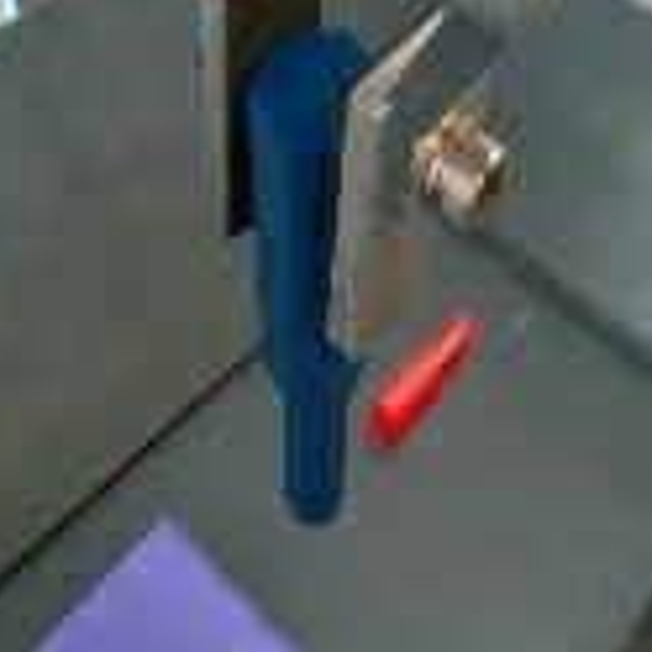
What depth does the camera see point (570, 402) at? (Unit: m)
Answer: 0.589
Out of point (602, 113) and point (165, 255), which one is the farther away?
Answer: point (602, 113)
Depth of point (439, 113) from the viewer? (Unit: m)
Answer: 0.109
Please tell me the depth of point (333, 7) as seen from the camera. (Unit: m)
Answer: 0.642
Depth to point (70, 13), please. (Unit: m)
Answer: 0.495
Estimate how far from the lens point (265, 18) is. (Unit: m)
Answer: 0.135
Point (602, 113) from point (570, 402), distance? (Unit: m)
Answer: 0.180
